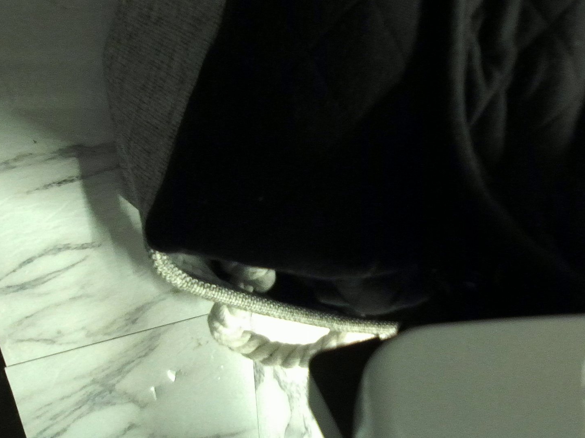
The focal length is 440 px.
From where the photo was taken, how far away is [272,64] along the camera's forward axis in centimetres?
11.6

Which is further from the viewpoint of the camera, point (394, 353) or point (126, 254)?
point (126, 254)

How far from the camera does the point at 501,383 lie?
6.4 centimetres

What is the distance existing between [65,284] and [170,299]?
0.211ft

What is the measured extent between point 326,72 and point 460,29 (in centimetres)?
3.2

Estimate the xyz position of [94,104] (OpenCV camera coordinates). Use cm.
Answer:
(-11.0, -6.4, 24.8)

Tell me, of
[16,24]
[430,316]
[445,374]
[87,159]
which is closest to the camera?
[445,374]

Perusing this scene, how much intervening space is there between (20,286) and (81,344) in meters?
0.052

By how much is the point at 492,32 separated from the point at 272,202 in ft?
0.222

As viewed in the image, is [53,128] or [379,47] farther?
[53,128]

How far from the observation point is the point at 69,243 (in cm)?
26.2

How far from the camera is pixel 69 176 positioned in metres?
0.253

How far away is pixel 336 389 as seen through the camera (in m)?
0.090

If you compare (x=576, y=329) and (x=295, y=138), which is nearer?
(x=576, y=329)

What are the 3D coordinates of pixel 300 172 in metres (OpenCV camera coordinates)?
(0.002, -0.012, 0.115)

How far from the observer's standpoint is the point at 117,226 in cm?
27.1

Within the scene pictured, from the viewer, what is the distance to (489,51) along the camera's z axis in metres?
0.105

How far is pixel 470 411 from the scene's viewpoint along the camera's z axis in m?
0.061

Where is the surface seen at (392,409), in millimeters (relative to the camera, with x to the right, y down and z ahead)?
(15, 28, 63)

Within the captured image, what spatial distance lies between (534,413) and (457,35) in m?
0.080

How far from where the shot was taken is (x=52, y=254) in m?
0.260

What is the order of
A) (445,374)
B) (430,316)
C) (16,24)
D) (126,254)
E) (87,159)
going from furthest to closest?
(126,254), (87,159), (16,24), (430,316), (445,374)
